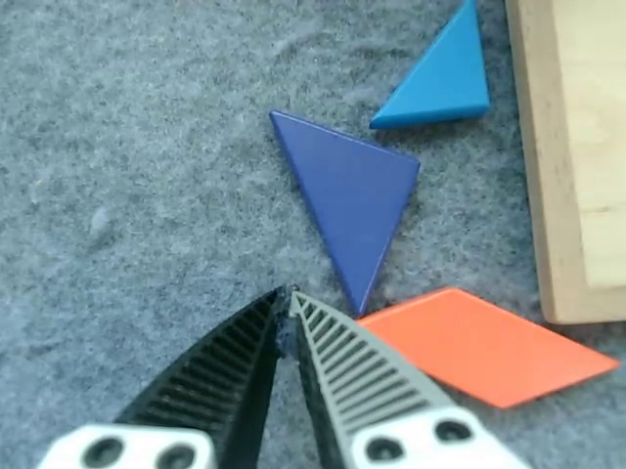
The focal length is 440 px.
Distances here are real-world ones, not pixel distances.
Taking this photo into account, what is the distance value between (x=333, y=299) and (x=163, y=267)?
0.178ft

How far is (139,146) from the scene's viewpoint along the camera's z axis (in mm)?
143

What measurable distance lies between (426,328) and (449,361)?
10 millimetres

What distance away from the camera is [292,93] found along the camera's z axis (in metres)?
0.140

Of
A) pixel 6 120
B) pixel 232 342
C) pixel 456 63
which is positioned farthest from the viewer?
pixel 6 120

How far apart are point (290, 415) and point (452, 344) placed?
5.3 centimetres

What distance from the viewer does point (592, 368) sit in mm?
116

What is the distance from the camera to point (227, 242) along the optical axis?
13.8cm

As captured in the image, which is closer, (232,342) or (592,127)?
(232,342)

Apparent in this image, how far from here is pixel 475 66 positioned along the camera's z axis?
0.416ft

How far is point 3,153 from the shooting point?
0.481 ft

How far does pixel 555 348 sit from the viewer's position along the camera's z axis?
0.386ft

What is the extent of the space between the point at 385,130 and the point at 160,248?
0.080 meters

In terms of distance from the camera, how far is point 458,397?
12.9 cm

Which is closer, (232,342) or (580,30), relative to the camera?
(232,342)

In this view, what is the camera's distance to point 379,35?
13.8 centimetres

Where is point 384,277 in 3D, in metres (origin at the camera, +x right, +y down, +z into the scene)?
(0.022, 0.013, 0.133)

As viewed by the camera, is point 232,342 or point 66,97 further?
point 66,97

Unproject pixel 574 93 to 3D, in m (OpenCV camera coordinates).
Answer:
(0.076, -0.041, 0.128)

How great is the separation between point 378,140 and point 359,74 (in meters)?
0.022

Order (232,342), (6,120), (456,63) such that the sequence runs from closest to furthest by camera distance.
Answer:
(232,342)
(456,63)
(6,120)

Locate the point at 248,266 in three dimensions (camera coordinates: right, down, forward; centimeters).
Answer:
(-2.0, 1.0, 13.7)
